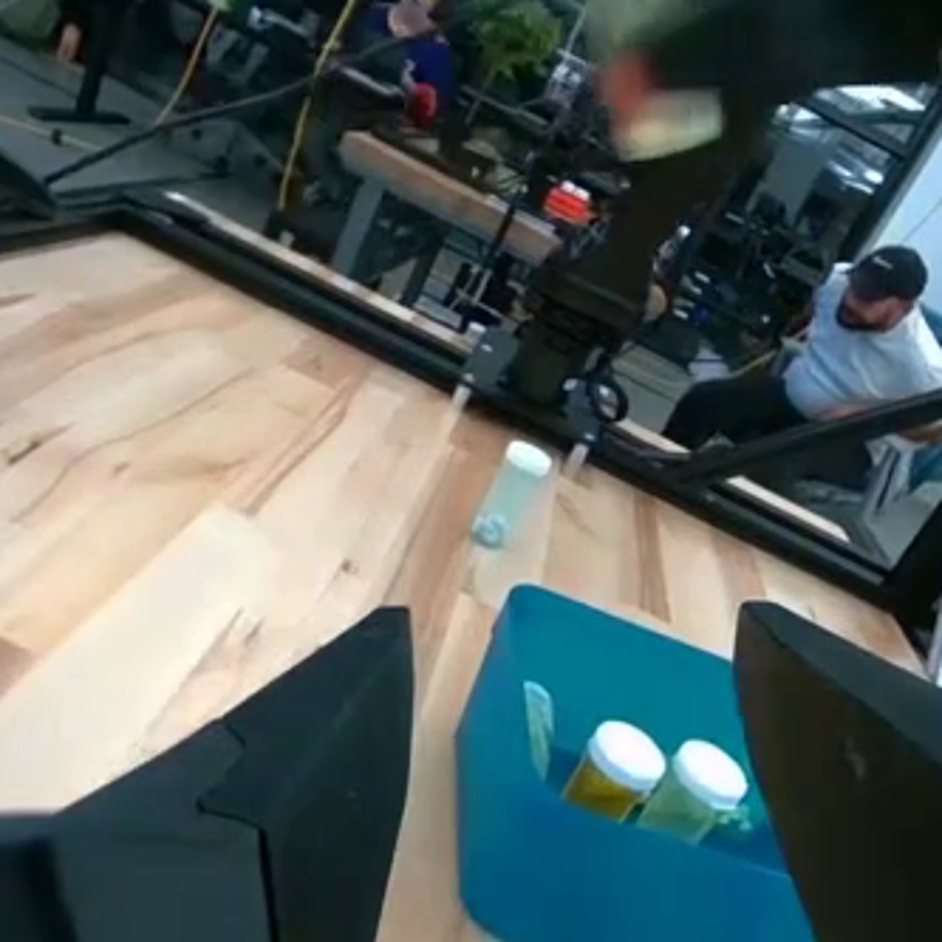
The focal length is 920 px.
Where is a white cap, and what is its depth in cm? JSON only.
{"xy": [623, 751], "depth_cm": 32.0}
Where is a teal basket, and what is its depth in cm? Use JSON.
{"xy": [660, 912], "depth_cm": 30.6}
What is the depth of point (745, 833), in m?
0.408
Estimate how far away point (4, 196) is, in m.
0.644
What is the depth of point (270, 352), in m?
0.679
